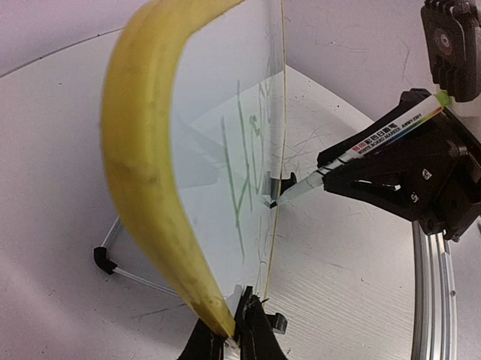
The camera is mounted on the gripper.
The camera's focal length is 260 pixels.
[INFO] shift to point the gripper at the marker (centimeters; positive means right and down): [+11.4, -7.5]
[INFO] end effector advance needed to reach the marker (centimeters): 5.8
